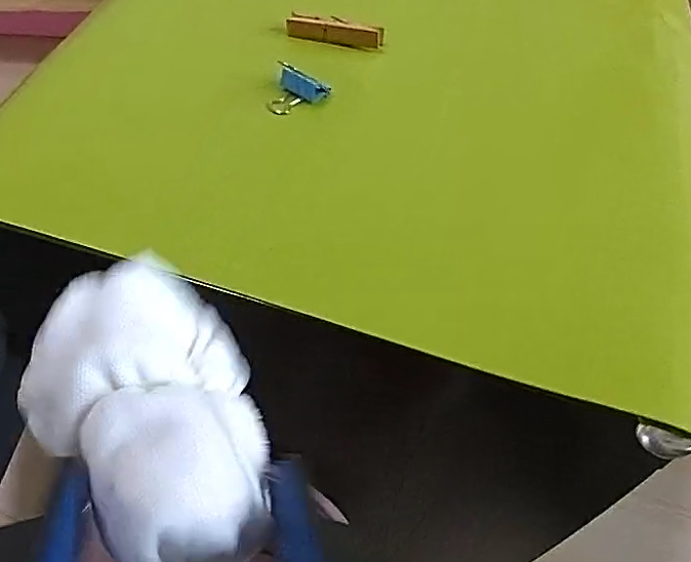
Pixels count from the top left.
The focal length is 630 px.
Pixel (132, 110) sits deeper in the scene than the crumpled white wad located at (151, 415), by 21.6 centimeters.
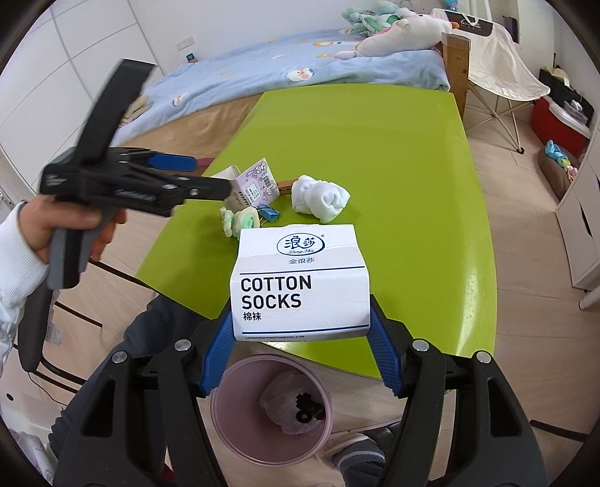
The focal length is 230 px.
Pixel (189, 321) sits deeper in the scene than the white carton printed COTTON SOCKS located at (300, 285), by 29.3 centimeters.
